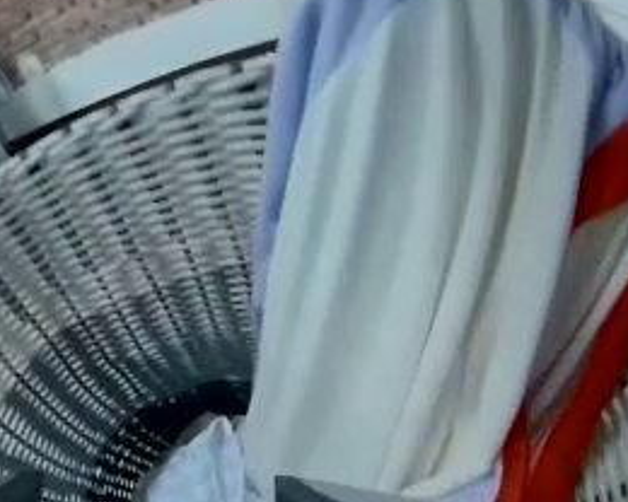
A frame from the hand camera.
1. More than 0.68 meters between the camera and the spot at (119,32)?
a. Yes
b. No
a
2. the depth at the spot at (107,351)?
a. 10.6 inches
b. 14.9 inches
a
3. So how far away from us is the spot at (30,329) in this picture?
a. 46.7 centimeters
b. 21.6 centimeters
b
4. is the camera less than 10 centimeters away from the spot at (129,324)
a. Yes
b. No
b
